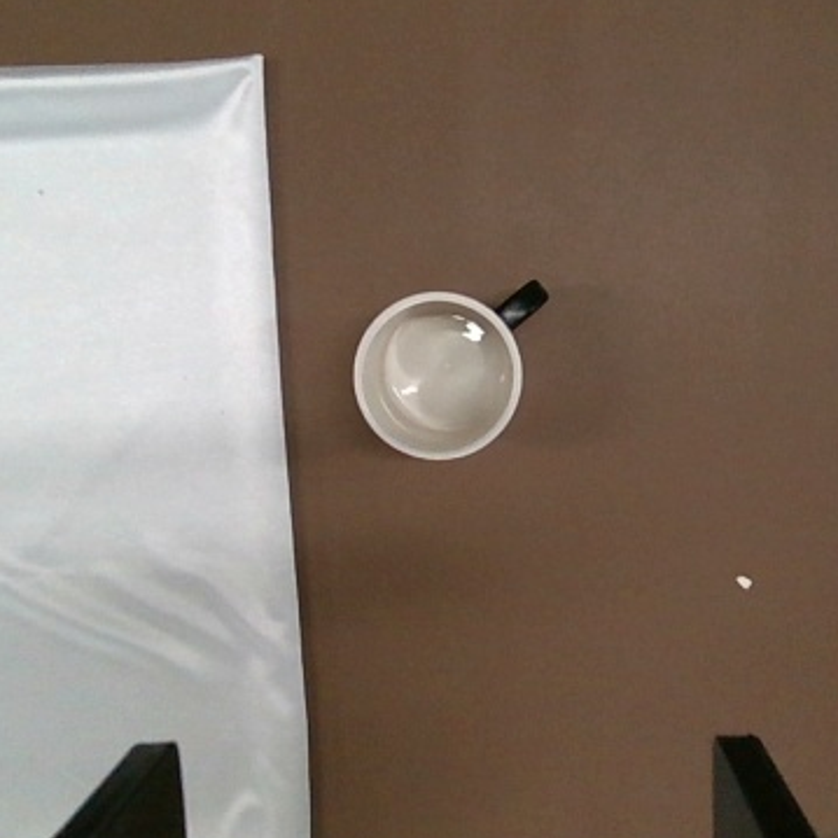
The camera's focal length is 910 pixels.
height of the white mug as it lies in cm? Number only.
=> 5.5
